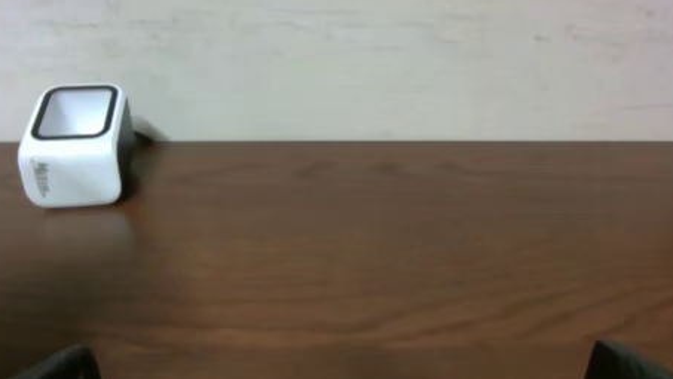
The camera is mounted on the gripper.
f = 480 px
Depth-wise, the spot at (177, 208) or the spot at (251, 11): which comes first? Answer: the spot at (177, 208)
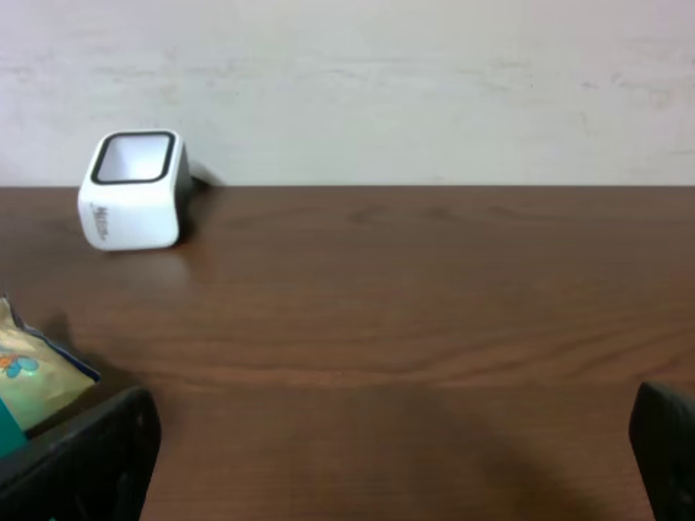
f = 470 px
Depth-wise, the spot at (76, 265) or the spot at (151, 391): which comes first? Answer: the spot at (151, 391)
